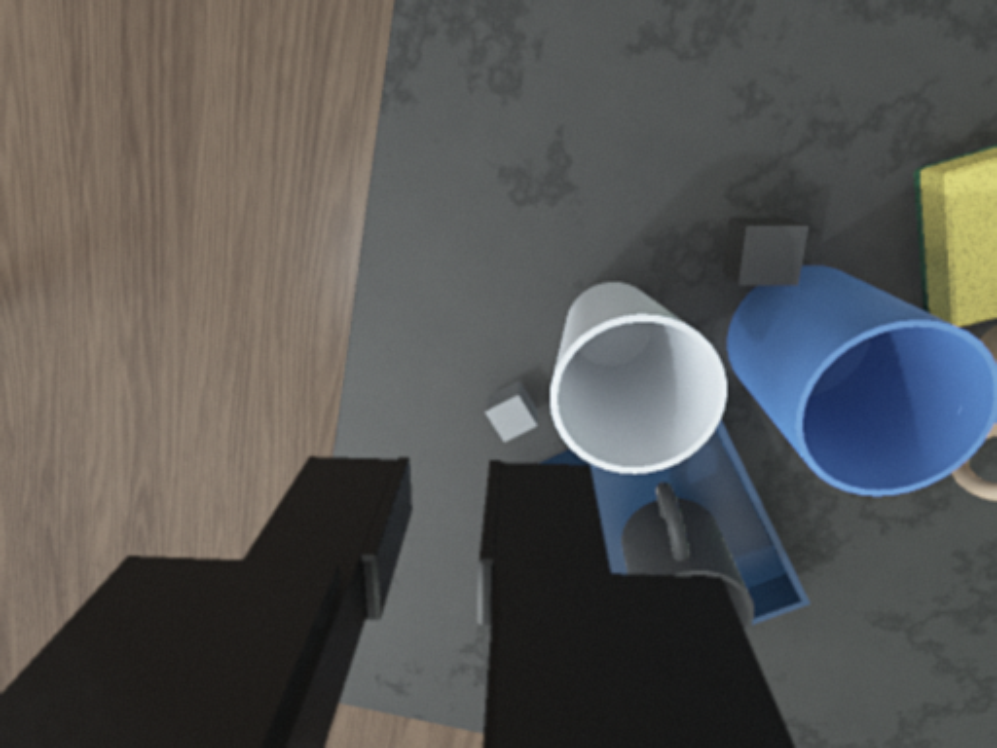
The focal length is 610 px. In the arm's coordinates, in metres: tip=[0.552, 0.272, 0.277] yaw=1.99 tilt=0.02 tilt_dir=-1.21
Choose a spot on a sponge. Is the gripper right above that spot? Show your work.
Sponge: at (959, 236)
Where the gripper would land: (515, 215)
Error right in the image ~ 0.244 m
Error up in the image ~ -0.002 m
Image right, in the arm's axes = (cos(yaw), sin(yaw)) = (cos(1.99), sin(1.99)) = (-0.407, 0.913)
Image up, in the arm's axes = (-sin(yaw), cos(yaw)) = (-0.913, -0.407)
Move = error right * image right + error up * image up = 0.244 * (-0.407, 0.913) + (-0.002) * (-0.913, -0.407) = (-0.097, 0.224) m
Goal = tip + move = (0.552, 0.272) + (-0.097, 0.224) = (0.455, 0.496) m
Distance to move = sqrt((-0.097)**2 + 0.224**2) = 0.244 m
Lined up (within 0.02 m)? 0.244 >= 0.02, so no
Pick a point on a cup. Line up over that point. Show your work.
Cup: at (633, 382)
Where the gripper would land: (515, 215)
Error right in the image ~ 0.077 m
Error up in the image ~ -0.096 m
Image right, in the arm's axes = (cos(yaw), sin(yaw)) = (cos(1.99), sin(1.99)) = (-0.407, 0.913)
Image up, in the arm's axes = (-sin(yaw), cos(yaw)) = (-0.913, -0.407)
Move = error right * image right + error up * image up = 0.077 * (-0.407, 0.913) + (-0.096) * (-0.913, -0.407) = (0.056, 0.109) m
Goal = tip + move = (0.552, 0.272) + (0.056, 0.109) = (0.608, 0.381) m
Distance to move = sqrt(0.056**2 + 0.109**2) = 0.123 m
Lined up before the move (within 0.02 m)? 0.123 >= 0.02, so no
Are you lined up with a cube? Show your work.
Cube: at (511, 411)
Where the gripper would land: (515, 215)
Error right in the image ~ 0.001 m
Error up in the image ~ -0.122 m
Image right, in the arm's axes = (cos(yaw), sin(yaw)) = (cos(1.99), sin(1.99)) = (-0.407, 0.913)
Image up, in the arm's axes = (-sin(yaw), cos(yaw)) = (-0.913, -0.407)
Move = error right * image right + error up * image up = 0.001 * (-0.407, 0.913) + (-0.122) * (-0.913, -0.407) = (0.111, 0.051) m
Goal = tip + move = (0.552, 0.272) + (0.111, 0.051) = (0.663, 0.323) m
Distance to move = sqrt(0.111**2 + 0.051**2) = 0.122 m
Lined up (within 0.02 m)? 0.122 >= 0.02, so no
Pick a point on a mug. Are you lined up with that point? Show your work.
Mug: at (680, 558)
Where the gripper would land: (515, 215)
Error right in the image ~ 0.109 m
Error up in the image ~ -0.194 m
Image right, in the arm's axes = (cos(yaw), sin(yaw)) = (cos(1.99), sin(1.99)) = (-0.407, 0.913)
Image up, in the arm's axes = (-sin(yaw), cos(yaw)) = (-0.913, -0.407)
Move = error right * image right + error up * image up = 0.109 * (-0.407, 0.913) + (-0.194) * (-0.913, -0.407) = (0.133, 0.178) m
Goal = tip + move = (0.552, 0.272) + (0.133, 0.178) = (0.685, 0.450) m
Distance to move = sqrt(0.133**2 + 0.178**2) = 0.222 m
Lined up (within 0.02 m)? 0.222 >= 0.02, so no
